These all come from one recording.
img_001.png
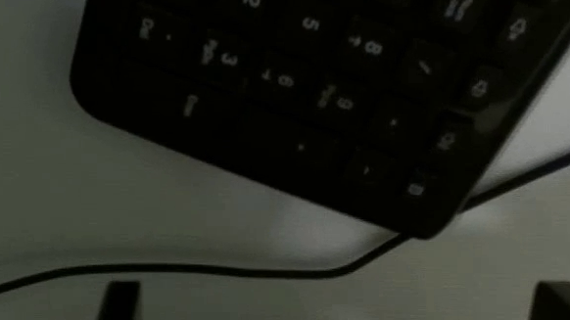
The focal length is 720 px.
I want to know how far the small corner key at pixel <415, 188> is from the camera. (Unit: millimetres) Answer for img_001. about 245 millimeters
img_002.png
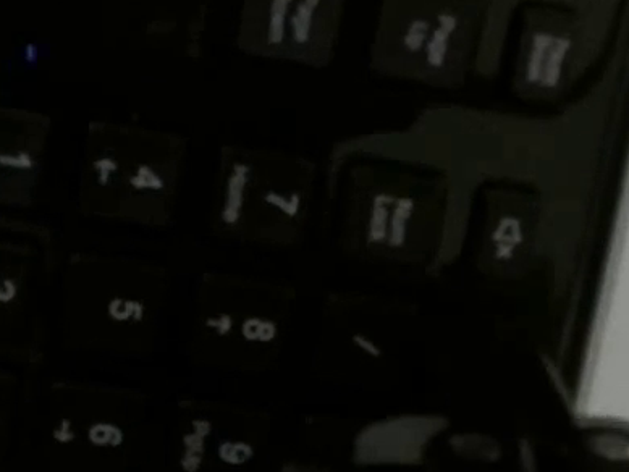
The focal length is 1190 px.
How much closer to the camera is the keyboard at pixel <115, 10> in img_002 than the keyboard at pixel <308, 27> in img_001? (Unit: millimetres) 53 millimeters
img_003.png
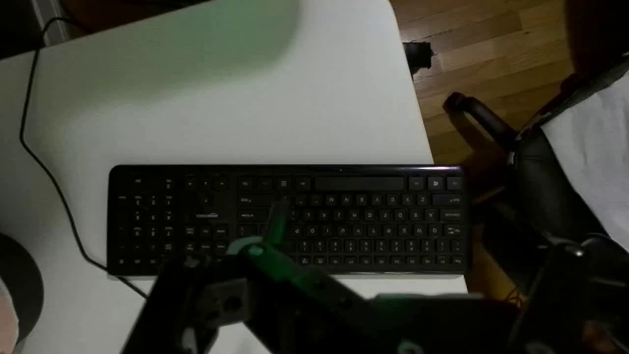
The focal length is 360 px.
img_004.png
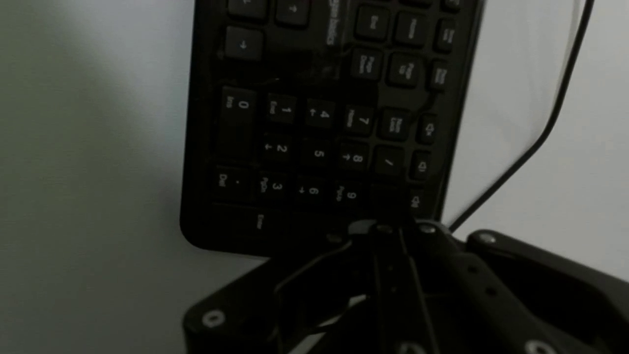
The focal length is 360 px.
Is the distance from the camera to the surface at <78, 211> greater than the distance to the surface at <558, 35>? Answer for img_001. yes
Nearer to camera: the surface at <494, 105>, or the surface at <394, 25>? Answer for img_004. the surface at <394, 25>
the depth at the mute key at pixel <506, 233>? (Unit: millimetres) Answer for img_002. about 179 millimeters
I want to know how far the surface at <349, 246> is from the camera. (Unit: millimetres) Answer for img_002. about 175 millimeters
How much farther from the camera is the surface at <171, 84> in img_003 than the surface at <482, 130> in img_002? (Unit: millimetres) 278 millimeters
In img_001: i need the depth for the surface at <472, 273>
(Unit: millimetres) about 296 millimeters
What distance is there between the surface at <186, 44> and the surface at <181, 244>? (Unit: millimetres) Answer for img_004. about 104 millimeters
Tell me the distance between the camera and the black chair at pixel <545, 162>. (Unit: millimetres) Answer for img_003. about 767 millimeters
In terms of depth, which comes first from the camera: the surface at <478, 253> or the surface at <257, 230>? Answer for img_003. the surface at <257, 230>
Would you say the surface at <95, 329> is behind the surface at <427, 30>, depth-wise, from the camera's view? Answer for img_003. no
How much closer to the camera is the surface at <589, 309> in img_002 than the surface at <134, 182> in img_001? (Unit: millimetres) 80 millimeters
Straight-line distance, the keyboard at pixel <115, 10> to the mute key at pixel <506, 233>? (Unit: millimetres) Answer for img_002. about 66 millimeters
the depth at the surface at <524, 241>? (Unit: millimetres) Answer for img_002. about 179 millimeters
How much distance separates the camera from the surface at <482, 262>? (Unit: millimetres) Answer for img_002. about 178 millimeters
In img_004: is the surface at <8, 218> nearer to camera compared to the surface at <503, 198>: yes
